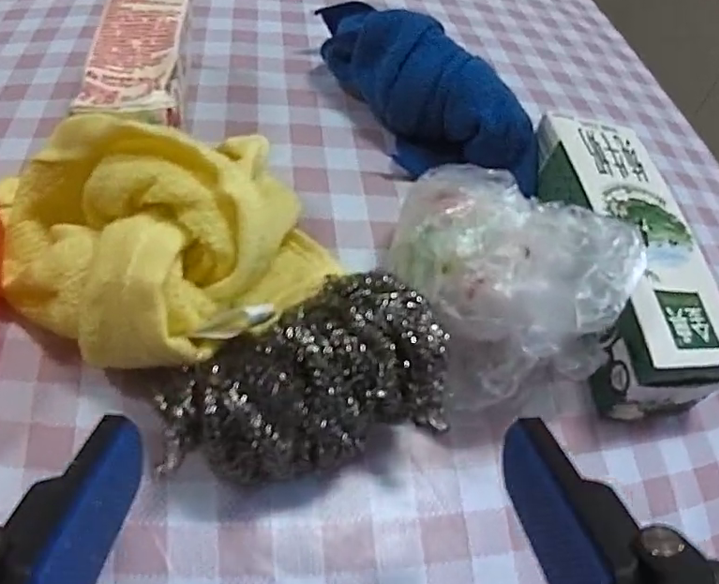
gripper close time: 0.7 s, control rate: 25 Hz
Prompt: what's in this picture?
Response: A gripper is over a checked tablecloth holding yellow and blue cloths, a steel wool scourer, a crumpled clear plastic bag and two cartons.

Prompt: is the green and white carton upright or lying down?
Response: lying down

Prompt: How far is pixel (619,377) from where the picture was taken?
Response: 18.3 centimeters from the camera.

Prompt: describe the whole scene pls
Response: A table with a pink and white checked cloth has a cluster of household items on it. A shiny tangle of metal scouring wire sits at the front, with a bundled yellow cloth to its left and a crumpled clear plastic bag to its right. Farther back are a rolled blue cloth and a reddish printed carton, with a green and white carton on the right, and two blue and black gripper fingers show at the bottom.

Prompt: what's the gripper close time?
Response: 0.7 s

